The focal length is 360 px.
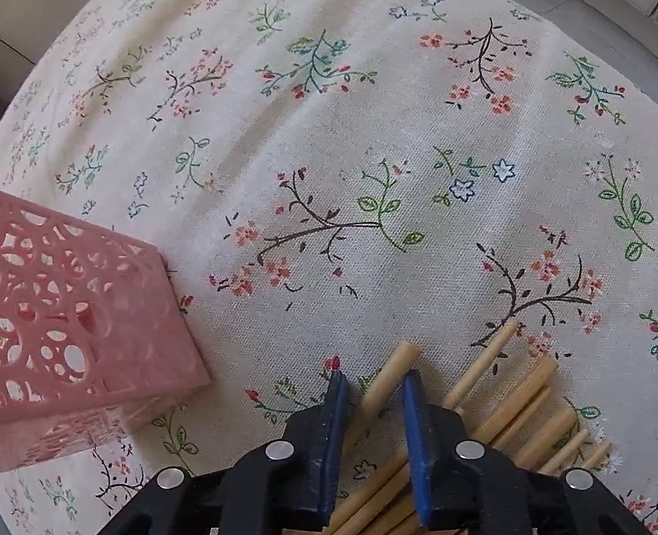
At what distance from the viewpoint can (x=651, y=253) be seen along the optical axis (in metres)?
0.099

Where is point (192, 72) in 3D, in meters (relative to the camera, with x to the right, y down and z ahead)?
(-0.080, -0.110, 0.170)

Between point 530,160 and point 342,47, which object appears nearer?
point 530,160

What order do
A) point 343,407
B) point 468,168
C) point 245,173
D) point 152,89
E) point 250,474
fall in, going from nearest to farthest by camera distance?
point 250,474 < point 343,407 < point 468,168 < point 245,173 < point 152,89

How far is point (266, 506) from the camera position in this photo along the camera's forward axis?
6.0 centimetres

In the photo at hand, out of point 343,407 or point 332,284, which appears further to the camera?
point 332,284

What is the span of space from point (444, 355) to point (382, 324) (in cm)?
2.4

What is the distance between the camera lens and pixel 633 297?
0.100 m

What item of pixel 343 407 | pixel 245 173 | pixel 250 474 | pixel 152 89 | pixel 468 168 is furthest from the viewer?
pixel 152 89

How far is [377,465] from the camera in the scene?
11.4cm

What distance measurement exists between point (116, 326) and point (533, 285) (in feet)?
0.470

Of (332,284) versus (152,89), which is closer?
(332,284)

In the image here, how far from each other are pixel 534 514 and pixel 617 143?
145mm

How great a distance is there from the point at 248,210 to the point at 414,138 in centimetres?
7.2

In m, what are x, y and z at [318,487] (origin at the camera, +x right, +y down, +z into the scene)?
(-0.004, 0.050, 0.071)

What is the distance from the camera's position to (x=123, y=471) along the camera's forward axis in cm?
14.2

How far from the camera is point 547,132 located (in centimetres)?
11.8

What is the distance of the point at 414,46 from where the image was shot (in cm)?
13.8

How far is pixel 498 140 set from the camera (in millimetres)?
122

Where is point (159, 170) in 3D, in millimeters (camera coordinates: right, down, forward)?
(-86, -49, 162)

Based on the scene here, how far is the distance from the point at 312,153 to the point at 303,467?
0.113 metres

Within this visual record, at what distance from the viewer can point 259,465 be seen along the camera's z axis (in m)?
0.074

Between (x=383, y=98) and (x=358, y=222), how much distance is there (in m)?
0.056
